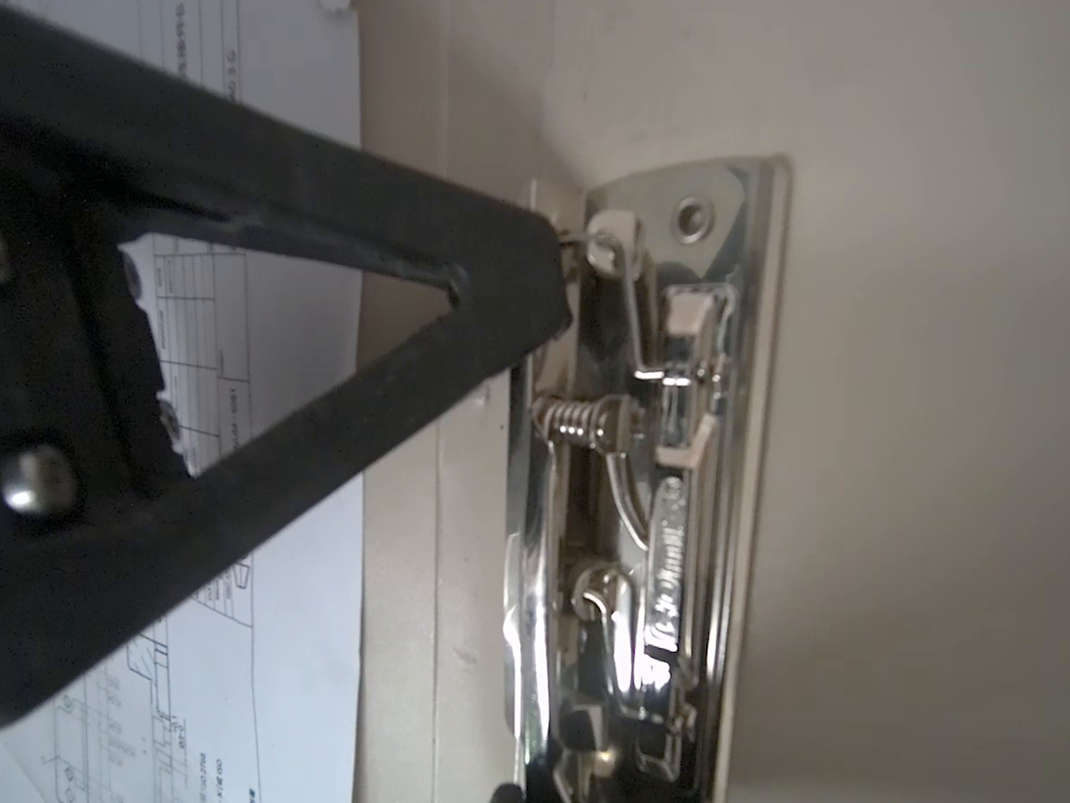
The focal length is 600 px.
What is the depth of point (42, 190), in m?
0.063
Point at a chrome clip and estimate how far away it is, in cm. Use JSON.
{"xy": [637, 401], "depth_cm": 8.8}
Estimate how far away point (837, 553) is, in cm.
8.0
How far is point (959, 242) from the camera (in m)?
0.068
